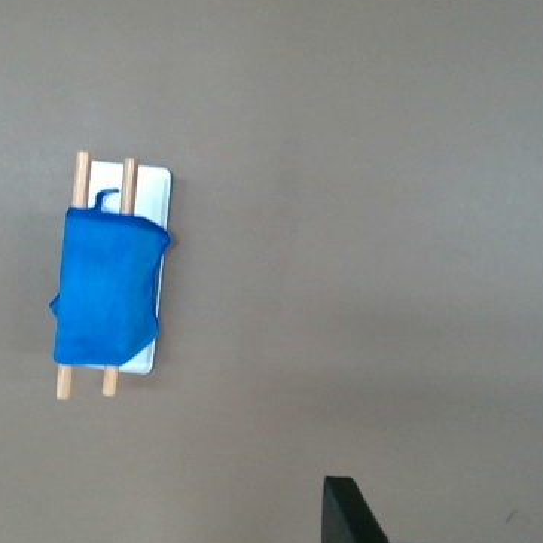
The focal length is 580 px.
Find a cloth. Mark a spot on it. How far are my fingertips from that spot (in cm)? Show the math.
Where the fingertips would meet: pixel (152, 511), depth ≈ 16.4 cm
Cloth: pixel (103, 305), depth ≈ 56.4 cm
Forward = object depth - fingertip depth = 56.4 - 16.4 = 40.0 cm
Right of the fingertips ≈ -7.3 cm
Down from the fingertips ≈ -5.0 cm
Total distance = √(forward² + right² + down²) = √(40.0² + (-7.3)² + (-5.0)²) = 41.0 cm
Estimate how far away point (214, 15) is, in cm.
64.5
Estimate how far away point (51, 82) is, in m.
0.67
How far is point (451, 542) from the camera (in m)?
0.69
